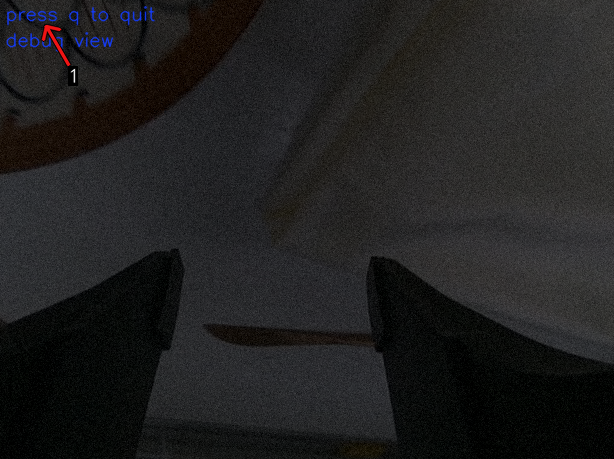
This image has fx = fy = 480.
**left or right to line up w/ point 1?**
My answer: left.

